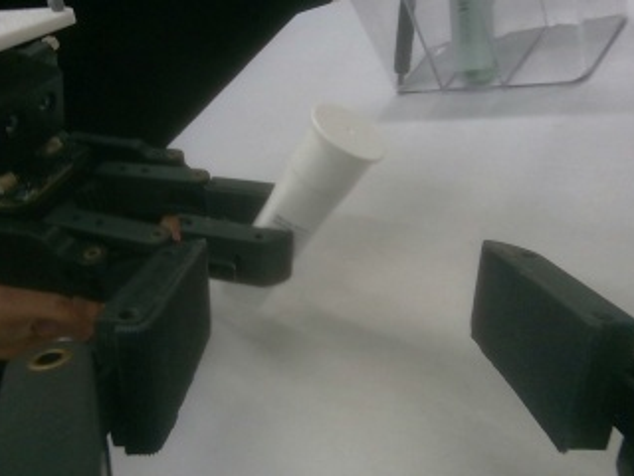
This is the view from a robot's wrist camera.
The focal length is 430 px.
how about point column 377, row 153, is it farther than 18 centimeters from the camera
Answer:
Nope
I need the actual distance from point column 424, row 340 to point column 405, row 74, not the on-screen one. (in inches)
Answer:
7.6 inches
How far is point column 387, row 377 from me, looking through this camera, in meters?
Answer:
0.174 meters
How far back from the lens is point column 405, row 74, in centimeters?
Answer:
29.4 centimeters
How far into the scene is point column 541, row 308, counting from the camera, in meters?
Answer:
0.078 meters
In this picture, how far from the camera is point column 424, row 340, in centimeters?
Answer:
17.6 centimeters
